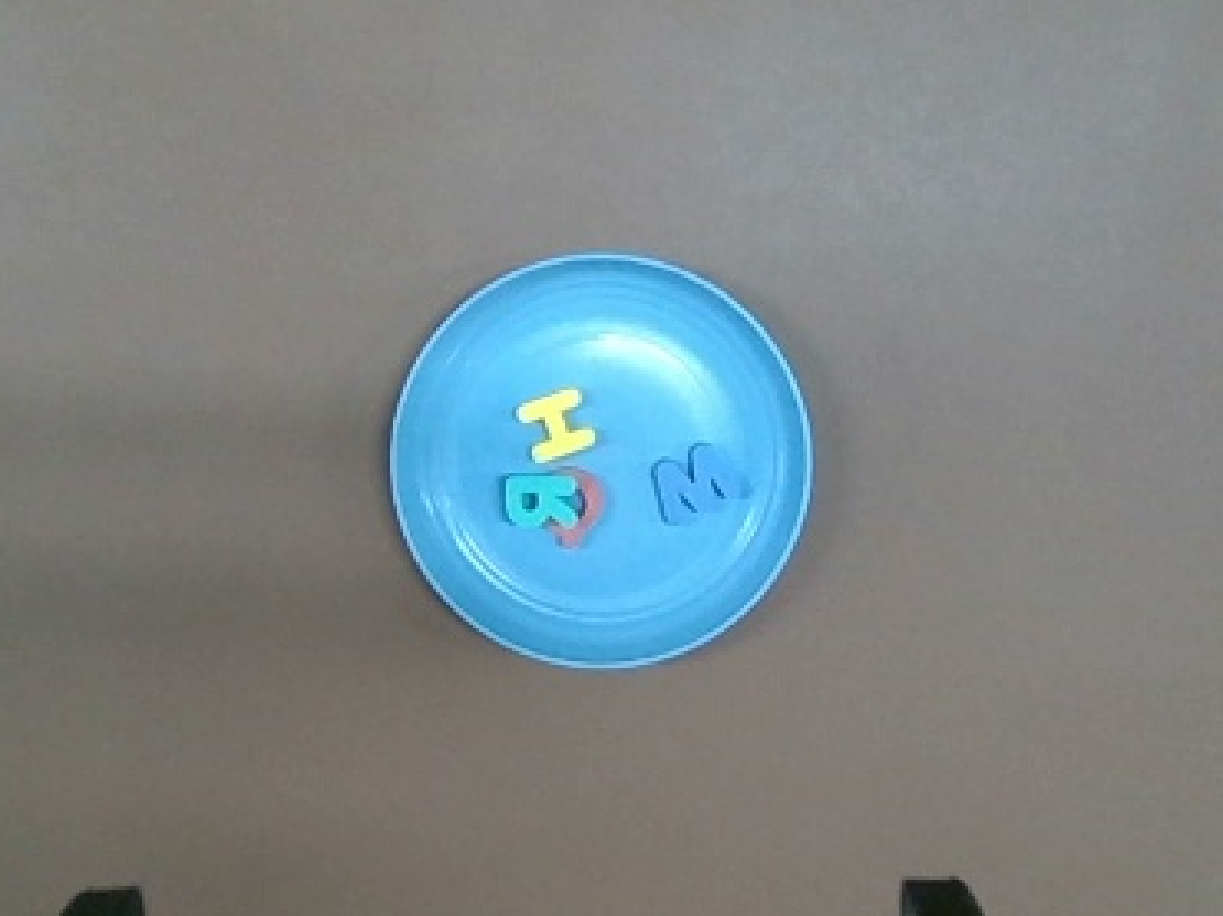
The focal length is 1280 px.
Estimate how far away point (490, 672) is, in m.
0.639
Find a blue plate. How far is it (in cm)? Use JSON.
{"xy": [599, 428], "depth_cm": 61.5}
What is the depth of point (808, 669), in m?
0.636
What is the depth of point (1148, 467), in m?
0.618
